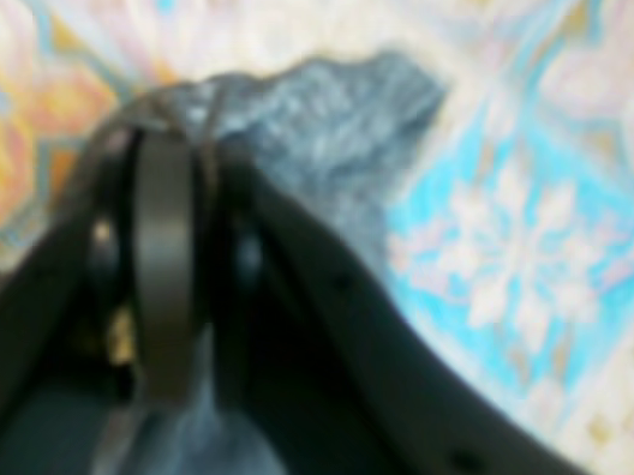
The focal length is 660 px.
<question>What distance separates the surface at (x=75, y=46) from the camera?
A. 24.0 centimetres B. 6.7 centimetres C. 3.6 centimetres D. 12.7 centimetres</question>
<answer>A</answer>
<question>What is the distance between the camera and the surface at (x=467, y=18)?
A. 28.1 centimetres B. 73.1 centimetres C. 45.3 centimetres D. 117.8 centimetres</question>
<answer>A</answer>
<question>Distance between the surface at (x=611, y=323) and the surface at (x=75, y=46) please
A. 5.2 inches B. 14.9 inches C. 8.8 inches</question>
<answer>C</answer>
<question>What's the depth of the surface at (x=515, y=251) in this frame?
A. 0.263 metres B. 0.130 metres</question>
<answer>A</answer>
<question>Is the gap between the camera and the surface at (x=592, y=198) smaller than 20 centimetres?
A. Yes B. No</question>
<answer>B</answer>
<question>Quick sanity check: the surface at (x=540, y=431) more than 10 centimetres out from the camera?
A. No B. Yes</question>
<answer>B</answer>
